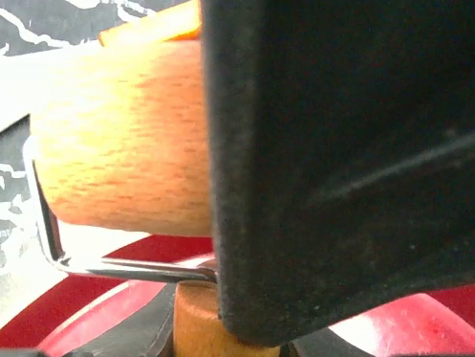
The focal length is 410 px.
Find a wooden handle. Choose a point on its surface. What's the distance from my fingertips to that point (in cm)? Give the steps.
Where the fingertips would meet: at (224, 281), depth ≈ 14.9 cm
Wooden handle: at (118, 113), depth ≈ 5.8 cm
Ahead = object depth - fingertip depth = 5.8 - 14.9 = -9.1 cm
Right of the fingertips ≈ -1.3 cm
Down from the fingertips ≈ -3.4 cm
Straight-line distance = √(ahead² + right² + down²) = √((-9.1)² + (-1.3)² + (-3.4)²) = 9.8 cm
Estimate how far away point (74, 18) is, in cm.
27.0
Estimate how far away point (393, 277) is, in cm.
5.8
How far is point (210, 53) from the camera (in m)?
0.033
